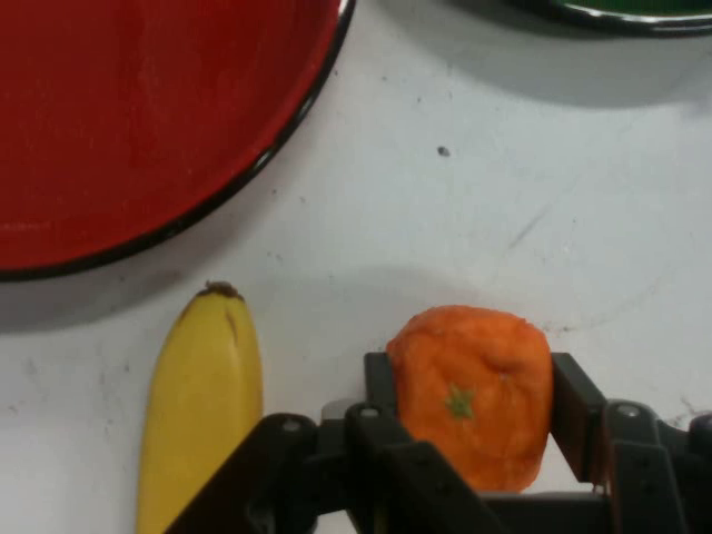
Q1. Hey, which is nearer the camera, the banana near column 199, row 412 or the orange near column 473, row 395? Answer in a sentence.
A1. It's the orange.

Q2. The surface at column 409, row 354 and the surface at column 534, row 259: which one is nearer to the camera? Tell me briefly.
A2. Going with the surface at column 409, row 354.

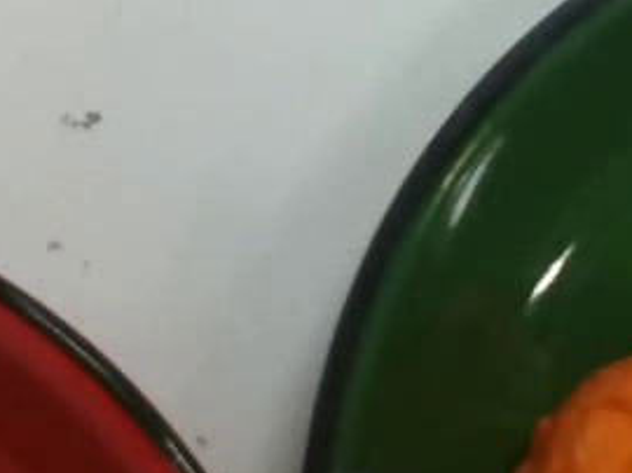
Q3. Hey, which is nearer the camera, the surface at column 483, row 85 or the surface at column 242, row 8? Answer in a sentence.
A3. It's the surface at column 483, row 85.

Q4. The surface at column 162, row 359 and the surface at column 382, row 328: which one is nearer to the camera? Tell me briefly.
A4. Going with the surface at column 382, row 328.

